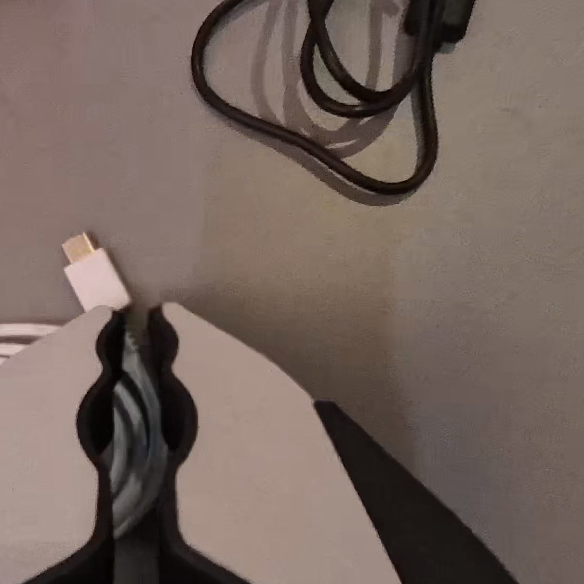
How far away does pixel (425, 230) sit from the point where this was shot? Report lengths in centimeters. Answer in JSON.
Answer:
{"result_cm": 16.1}
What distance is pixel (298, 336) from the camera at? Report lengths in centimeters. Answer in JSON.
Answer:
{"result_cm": 15.0}
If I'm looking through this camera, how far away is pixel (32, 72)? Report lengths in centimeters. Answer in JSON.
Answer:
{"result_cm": 15.4}
